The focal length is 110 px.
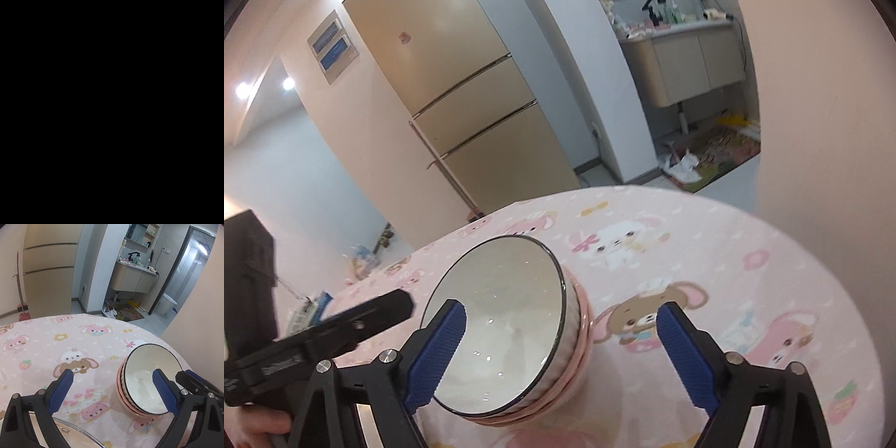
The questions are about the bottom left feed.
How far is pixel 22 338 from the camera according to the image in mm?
208

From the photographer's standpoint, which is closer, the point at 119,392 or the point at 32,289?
the point at 119,392

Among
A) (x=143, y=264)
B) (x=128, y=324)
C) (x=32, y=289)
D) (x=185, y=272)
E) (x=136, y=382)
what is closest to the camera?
(x=136, y=382)

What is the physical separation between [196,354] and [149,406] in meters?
0.407

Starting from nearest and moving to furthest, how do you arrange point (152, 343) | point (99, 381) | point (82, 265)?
point (99, 381) < point (152, 343) < point (82, 265)

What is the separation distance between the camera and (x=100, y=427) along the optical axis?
135 mm

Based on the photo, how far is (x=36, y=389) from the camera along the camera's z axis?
0.147 meters

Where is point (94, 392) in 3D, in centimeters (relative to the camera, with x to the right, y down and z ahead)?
(-3.4, 10.9, 18.2)

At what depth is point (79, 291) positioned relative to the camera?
1568 millimetres

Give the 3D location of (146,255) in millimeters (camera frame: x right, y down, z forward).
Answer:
(637, -1529, 1498)

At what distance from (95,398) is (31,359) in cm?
16.6

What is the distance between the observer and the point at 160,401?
0.137 metres

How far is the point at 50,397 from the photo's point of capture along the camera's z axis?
0.059 m

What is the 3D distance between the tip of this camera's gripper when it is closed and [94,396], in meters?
0.095

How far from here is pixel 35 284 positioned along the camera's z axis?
2.390ft

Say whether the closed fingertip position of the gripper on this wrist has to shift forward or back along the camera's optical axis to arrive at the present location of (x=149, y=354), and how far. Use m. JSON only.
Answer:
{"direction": "forward", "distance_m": 0.045}

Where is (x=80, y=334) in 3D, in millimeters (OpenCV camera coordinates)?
(-84, -5, 274)

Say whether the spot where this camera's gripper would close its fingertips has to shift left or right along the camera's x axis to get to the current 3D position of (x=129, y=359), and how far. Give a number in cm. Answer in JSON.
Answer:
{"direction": "right", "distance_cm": 2.6}

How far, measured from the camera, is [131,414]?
16.4 cm

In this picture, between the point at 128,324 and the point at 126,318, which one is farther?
the point at 126,318

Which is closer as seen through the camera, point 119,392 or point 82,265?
point 119,392

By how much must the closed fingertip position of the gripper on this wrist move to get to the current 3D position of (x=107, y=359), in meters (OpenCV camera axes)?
(-0.012, 0.014, 0.115)

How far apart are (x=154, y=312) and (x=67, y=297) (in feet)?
6.257

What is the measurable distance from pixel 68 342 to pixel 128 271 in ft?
4.382

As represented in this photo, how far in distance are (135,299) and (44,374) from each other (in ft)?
7.639

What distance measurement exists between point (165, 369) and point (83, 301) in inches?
59.48

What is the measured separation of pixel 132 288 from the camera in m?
1.506
